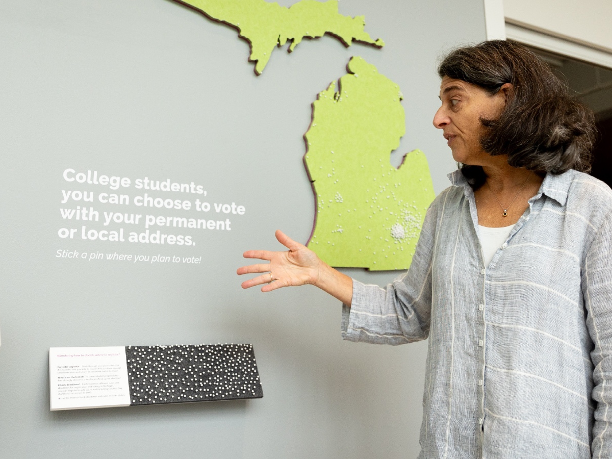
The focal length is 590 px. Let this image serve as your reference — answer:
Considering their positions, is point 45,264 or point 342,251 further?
point 342,251

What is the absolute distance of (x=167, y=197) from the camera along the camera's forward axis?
1.49 m

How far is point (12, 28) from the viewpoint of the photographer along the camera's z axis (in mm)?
1378

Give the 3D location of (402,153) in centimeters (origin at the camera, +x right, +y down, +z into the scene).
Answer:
(31, -24, 188)

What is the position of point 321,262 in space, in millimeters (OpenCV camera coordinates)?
(37, 79, 1404)

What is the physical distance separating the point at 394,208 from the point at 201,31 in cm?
76

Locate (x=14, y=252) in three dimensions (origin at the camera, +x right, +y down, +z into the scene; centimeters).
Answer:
(-64, 5, 132)

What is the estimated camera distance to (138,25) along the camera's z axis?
1516 mm

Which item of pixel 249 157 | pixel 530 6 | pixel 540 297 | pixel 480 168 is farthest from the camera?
pixel 530 6

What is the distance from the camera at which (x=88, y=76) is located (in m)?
1.44

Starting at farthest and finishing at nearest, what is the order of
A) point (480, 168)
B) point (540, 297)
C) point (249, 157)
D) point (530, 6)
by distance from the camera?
point (530, 6), point (249, 157), point (480, 168), point (540, 297)

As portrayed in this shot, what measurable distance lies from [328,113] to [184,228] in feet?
1.83

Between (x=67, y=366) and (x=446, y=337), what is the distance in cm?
81

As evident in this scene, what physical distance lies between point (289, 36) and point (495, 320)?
1030 millimetres

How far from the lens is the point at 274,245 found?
5.30 ft

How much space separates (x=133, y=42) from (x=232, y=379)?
0.88 meters

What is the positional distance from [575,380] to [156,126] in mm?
1110

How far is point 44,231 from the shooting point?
1347 mm

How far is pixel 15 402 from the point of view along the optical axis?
127cm

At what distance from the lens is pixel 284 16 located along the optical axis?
1.70 m

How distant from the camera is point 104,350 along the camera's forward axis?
4.45 ft

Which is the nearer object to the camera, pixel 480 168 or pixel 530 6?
pixel 480 168

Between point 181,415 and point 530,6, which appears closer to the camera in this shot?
point 181,415
